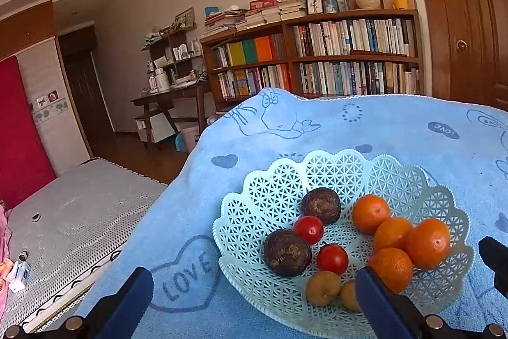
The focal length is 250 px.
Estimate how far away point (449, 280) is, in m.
0.131
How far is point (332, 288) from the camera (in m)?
0.170
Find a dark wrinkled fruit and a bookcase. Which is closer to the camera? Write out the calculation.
Dark wrinkled fruit: at (287, 253), depth ≈ 19.9 cm
Bookcase: at (358, 51), depth ≈ 117.0 cm
Depths: 19.9 < 117.0
Closer: dark wrinkled fruit
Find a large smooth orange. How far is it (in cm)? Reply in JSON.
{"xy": [429, 240], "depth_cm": 15.4}
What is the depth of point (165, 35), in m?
2.105
